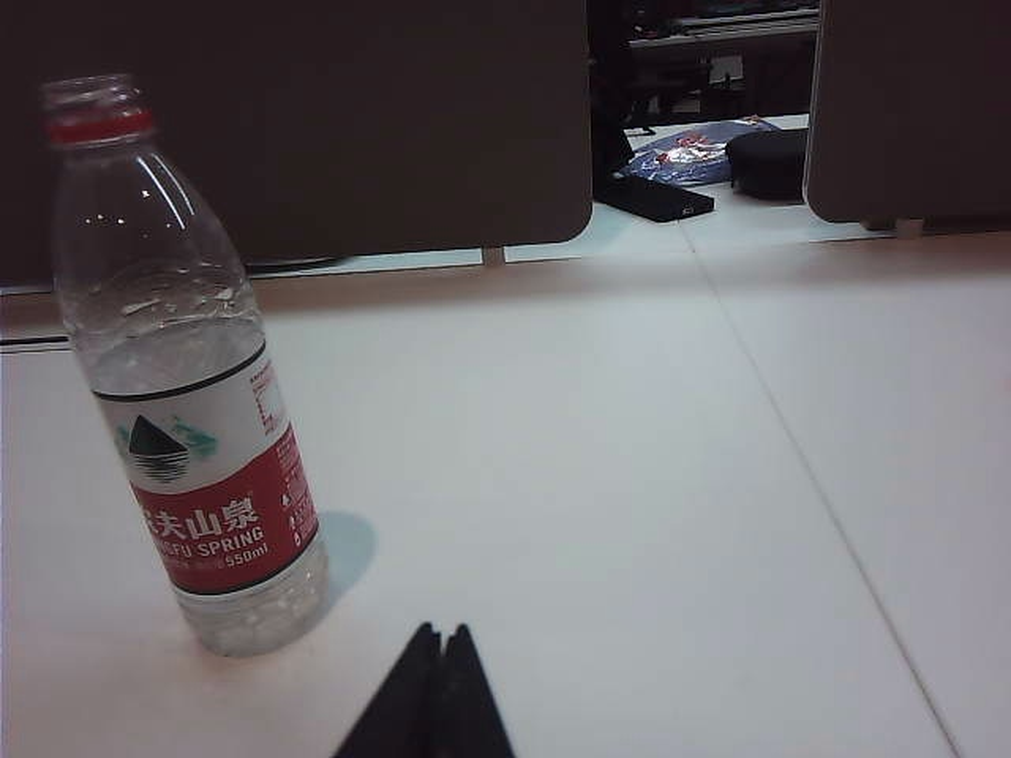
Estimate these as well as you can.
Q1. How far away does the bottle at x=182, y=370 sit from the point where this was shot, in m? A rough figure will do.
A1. From the viewpoint of this photo, the bottle at x=182, y=370 is 0.24m away.

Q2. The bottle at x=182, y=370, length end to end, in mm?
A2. In real life, the bottle at x=182, y=370 is about 224mm long.

